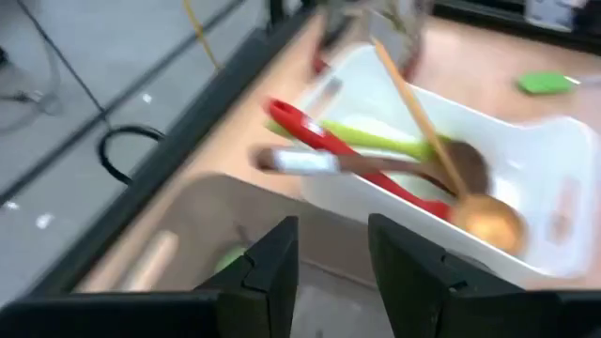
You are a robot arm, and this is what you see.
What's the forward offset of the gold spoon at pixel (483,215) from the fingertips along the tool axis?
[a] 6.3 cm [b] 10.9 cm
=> b
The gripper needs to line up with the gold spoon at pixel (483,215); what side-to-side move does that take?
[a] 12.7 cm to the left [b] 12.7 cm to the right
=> b
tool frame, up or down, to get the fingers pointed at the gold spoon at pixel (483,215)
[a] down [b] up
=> a
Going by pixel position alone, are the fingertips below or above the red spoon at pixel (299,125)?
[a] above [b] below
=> b
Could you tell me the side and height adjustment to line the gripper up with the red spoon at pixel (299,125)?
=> 1.3 cm to the left / 1.9 cm up
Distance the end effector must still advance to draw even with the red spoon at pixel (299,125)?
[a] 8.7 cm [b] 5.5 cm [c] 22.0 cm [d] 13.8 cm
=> a
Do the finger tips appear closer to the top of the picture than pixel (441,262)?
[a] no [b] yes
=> b
